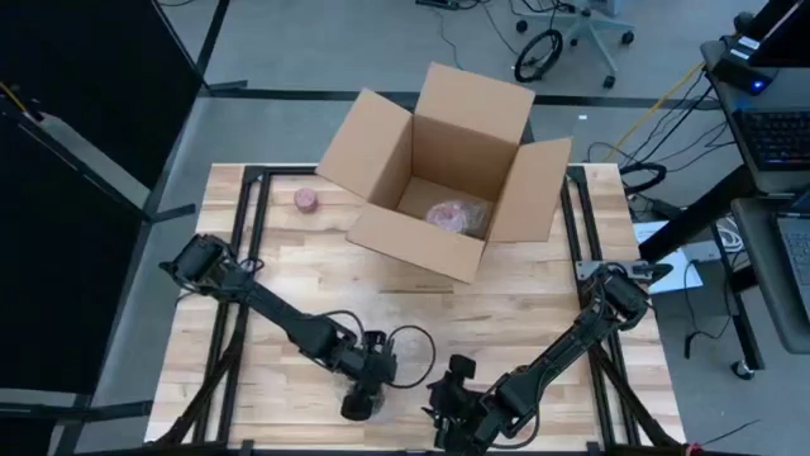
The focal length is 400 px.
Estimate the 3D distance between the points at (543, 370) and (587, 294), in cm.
14.7
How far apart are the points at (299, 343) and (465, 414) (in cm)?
33.9
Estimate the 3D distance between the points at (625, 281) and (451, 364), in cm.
37.6
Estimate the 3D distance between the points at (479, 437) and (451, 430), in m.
0.14
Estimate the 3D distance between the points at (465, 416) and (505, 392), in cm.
11.6
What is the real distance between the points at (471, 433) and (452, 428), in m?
0.13
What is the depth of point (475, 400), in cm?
76.3
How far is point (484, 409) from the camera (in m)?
0.71
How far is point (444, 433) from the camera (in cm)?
77.4
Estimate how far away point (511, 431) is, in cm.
68.7
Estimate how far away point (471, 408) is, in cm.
76.0
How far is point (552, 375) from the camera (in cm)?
66.4
